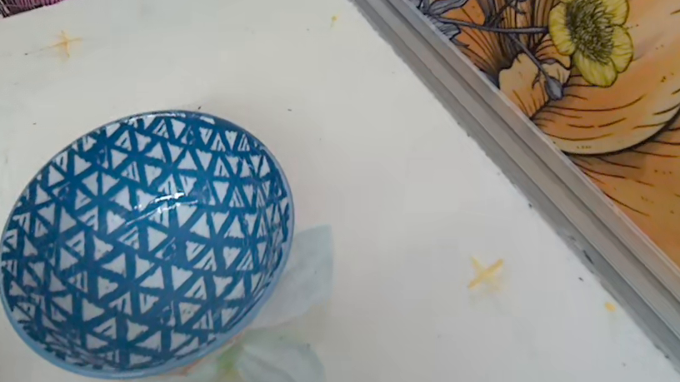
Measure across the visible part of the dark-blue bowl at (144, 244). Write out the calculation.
True size ~ 11.7 cm
Opposite edges: (3, 304), (286, 185)
Size in the image = sqrt((286 - 3)**2 + (304 - 185)**2) = 307 px
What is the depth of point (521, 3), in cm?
37.7
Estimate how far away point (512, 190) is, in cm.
30.4
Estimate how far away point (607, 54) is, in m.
0.326
